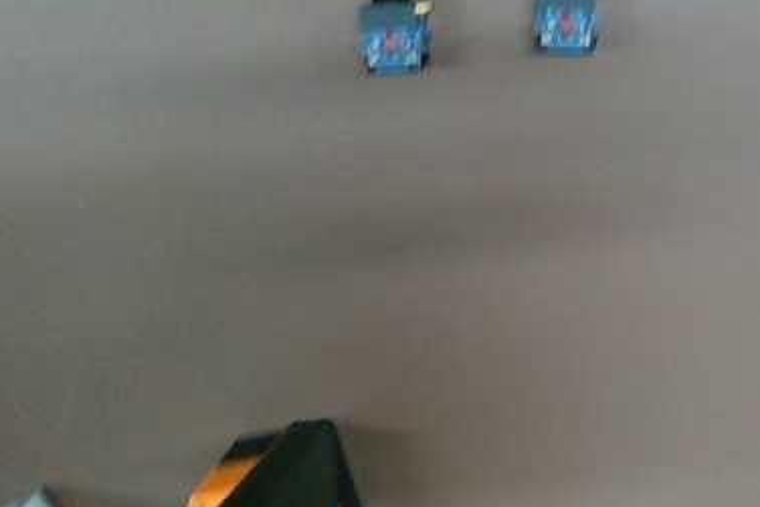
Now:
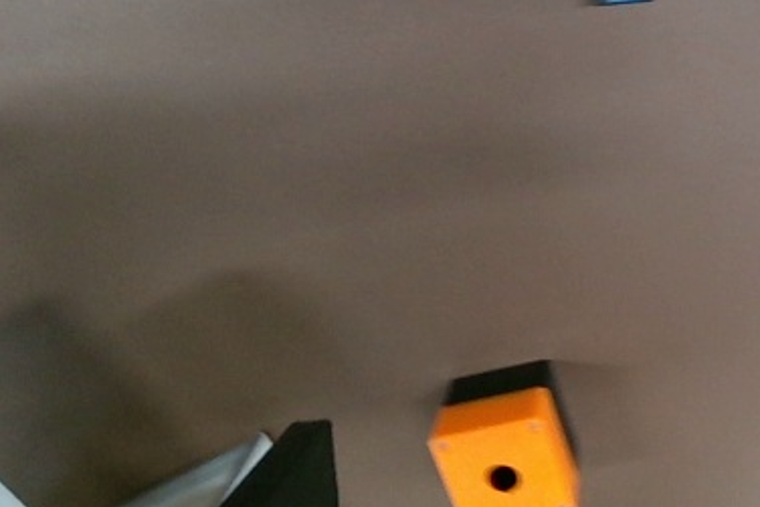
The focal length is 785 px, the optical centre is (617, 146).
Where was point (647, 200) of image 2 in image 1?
[426, 265]
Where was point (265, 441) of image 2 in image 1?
[38, 497]
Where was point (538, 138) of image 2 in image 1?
[320, 199]
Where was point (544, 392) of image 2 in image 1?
hidden
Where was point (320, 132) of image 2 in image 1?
[108, 182]
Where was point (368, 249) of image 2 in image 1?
[152, 301]
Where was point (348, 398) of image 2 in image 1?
[126, 455]
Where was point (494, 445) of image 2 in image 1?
hidden
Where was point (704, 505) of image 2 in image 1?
out of view
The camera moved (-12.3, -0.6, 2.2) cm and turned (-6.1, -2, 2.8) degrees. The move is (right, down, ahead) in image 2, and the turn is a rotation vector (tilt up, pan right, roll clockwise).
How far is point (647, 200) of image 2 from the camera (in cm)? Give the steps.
Match in image 1: (426, 265)
Lens distortion: small
Corrected for the turn = (426, 265) rotated by (6.1, 2, -2.8) degrees = (461, 188)
Shift in x = 461 − 647 = -186 px
Pixels from centre = 461 − 617 = -156 px
Depth = (focal length × move right − pixels from centre × move ahead) / shift = (785 × (-12.3) − (-156) × 2.2) / (-186) = (-9655.5 − (-343.2)) / (-186) = -9312.3 / (-186) = 50.1 cm
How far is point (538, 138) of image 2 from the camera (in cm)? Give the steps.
Match in image 1: (320, 199)
Lens distortion: small
Corrected for the turn = (320, 199) rotated by (6.1, 2, -2.8) degrees = (352, 129)
Shift in x = 352 − 538 = -186 px
Pixels from centre = 352 − 617 = -265 px
Depth = (focal length × move right − pixels from centre × move ahead) / shift = (785 × (-12.3) − (-265) × 2.2) / (-186) = (-9655.5 − (-583)) / (-186) = -9072.5 / (-186) = 48.8 cm
